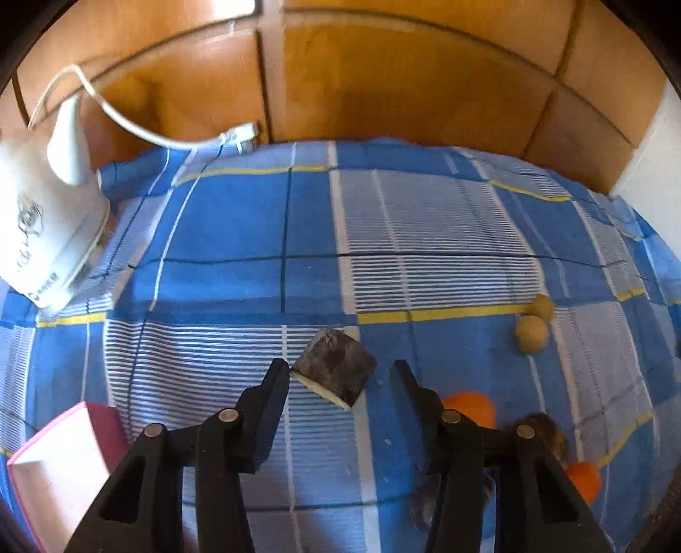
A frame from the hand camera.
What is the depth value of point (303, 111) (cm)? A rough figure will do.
Close to 24 cm.
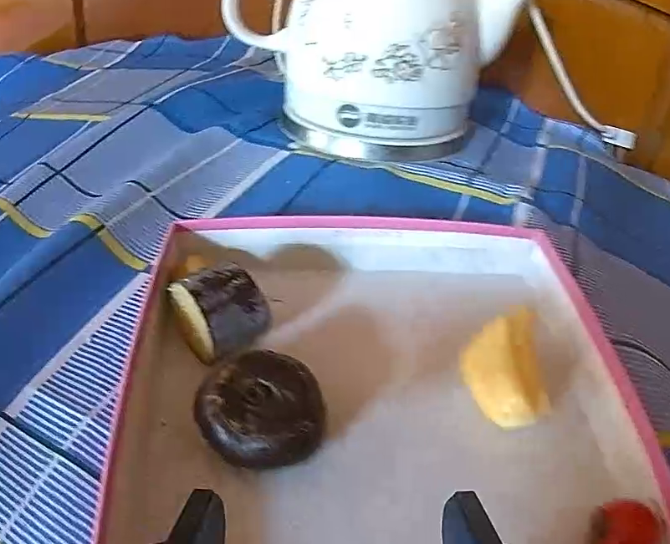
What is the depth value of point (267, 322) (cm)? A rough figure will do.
Close to 20 cm.
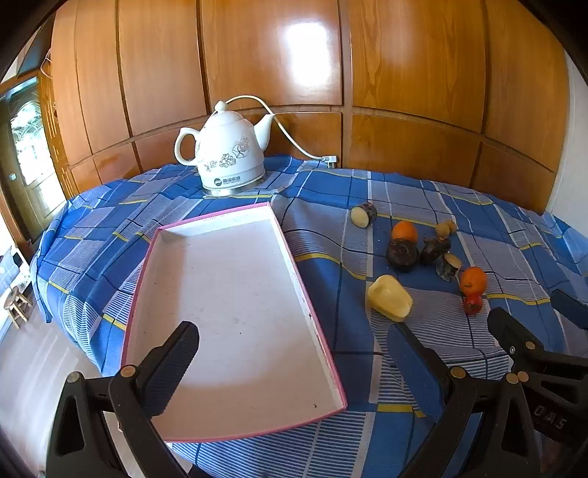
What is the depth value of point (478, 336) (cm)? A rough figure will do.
Close to 18 cm.
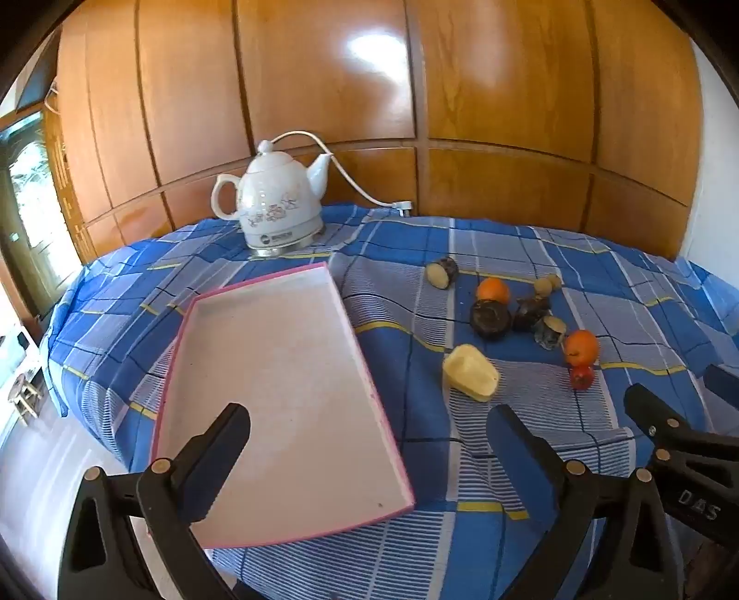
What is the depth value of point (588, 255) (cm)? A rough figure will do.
Close to 41 cm.
